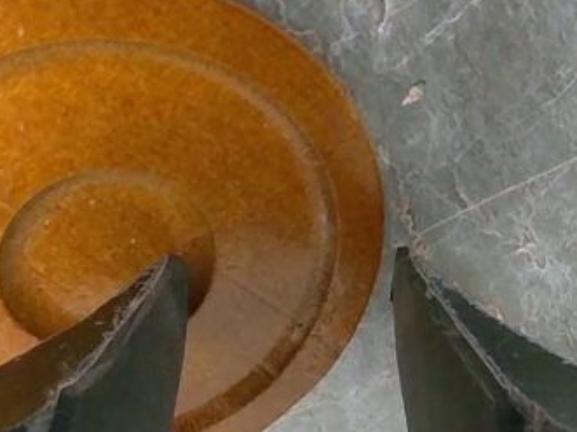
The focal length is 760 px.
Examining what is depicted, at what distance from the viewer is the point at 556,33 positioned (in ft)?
0.514

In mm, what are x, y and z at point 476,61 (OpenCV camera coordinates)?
(39, -32, 154)

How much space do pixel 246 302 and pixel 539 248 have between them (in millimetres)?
75

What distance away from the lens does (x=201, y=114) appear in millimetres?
137

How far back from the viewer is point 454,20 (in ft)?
0.488

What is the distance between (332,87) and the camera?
14.1 cm

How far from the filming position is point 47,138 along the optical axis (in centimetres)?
13.3

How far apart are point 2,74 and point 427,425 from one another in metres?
0.089

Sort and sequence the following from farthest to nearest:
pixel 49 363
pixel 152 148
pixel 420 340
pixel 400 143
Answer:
pixel 400 143
pixel 152 148
pixel 420 340
pixel 49 363

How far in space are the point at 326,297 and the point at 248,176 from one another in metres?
0.035

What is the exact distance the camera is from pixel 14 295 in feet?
0.476

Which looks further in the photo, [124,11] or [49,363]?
[124,11]

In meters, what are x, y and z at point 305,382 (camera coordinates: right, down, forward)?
(0.004, 0.038, 0.174)

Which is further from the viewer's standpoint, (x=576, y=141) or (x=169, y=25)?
(x=576, y=141)

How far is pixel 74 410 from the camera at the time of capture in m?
0.075

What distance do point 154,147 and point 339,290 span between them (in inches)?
2.06

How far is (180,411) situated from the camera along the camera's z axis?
0.169 m

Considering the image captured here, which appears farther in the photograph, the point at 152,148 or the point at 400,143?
the point at 400,143

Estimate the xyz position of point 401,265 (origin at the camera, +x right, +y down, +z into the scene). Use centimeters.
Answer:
(2.1, 0.9, 13.9)

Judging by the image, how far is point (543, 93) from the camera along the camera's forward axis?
0.163 meters

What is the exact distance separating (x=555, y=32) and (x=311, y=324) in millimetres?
81

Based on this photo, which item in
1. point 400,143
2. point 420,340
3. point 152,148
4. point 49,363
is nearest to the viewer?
point 49,363
